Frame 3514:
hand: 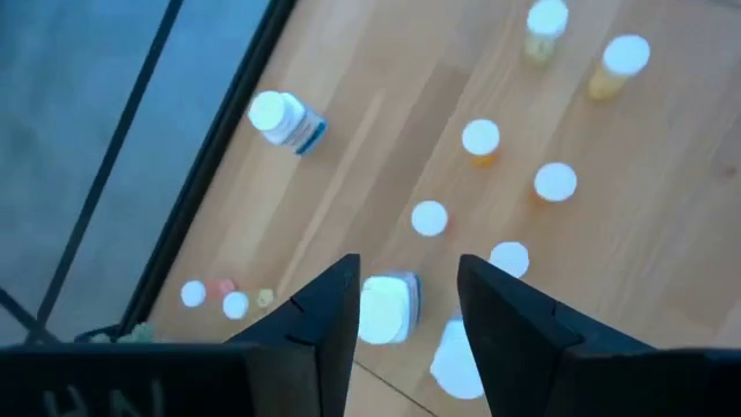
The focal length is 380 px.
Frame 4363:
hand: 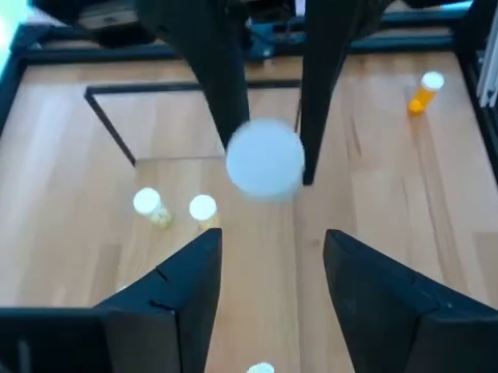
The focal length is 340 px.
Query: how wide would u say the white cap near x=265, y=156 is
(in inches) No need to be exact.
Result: Roughly 1 inch
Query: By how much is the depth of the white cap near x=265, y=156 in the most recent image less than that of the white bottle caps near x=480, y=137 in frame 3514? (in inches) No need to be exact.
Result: 6 inches
